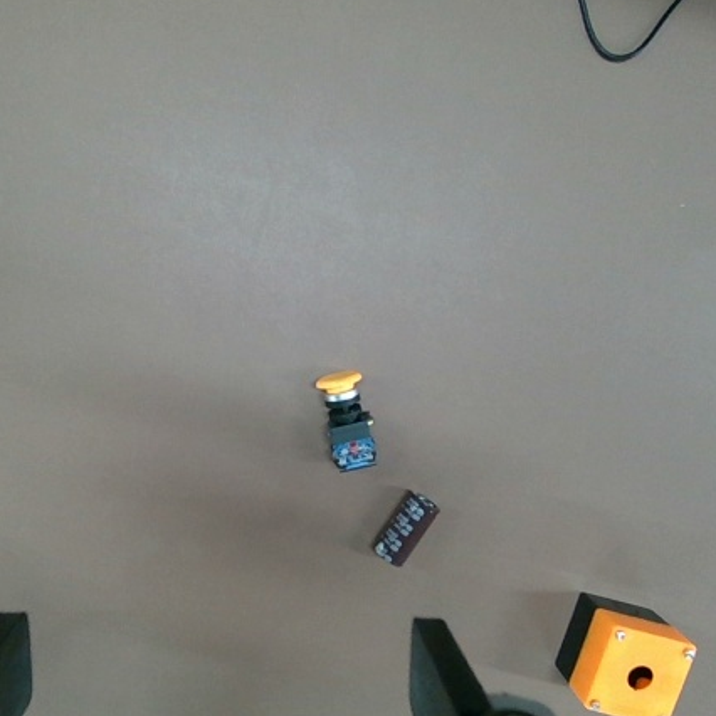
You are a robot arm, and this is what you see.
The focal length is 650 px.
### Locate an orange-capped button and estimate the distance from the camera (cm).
(345, 421), 54.6 cm

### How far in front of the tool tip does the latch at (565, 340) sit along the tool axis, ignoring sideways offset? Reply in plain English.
There isn't a latch in this view.

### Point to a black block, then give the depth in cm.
(404, 526), 55.7 cm

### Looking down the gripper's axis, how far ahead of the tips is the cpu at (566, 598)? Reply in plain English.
I can't see the cpu here.

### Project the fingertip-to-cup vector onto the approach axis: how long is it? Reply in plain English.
I'd need a view that shows the cup, and this one doesn't.

